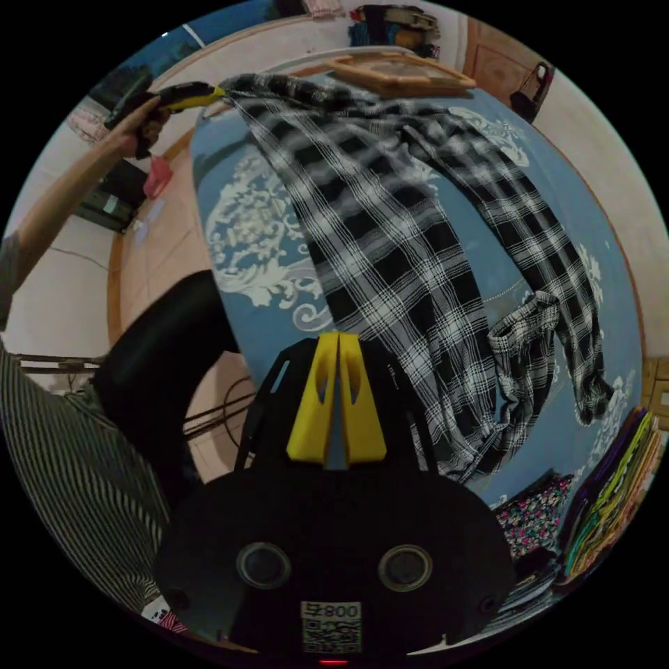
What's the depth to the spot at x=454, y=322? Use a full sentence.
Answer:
The spot at x=454, y=322 appears at a camera distance of 28.2 cm.
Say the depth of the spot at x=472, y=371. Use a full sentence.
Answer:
The spot at x=472, y=371 appears at a camera distance of 27.1 cm.
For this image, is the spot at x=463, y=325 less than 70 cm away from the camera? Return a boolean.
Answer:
true
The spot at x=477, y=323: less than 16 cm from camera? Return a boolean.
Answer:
false
